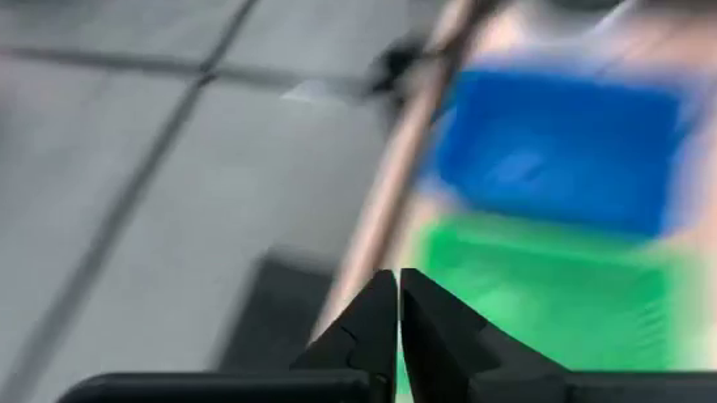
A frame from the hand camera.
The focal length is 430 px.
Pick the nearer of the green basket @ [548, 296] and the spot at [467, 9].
green basket @ [548, 296]
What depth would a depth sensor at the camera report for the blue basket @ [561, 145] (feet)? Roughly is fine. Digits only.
1
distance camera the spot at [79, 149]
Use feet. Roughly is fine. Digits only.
6
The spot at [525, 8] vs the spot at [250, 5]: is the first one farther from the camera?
no
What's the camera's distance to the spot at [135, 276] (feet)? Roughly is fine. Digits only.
5
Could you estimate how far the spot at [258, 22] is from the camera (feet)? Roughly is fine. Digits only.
6
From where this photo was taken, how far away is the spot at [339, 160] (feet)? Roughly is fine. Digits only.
5
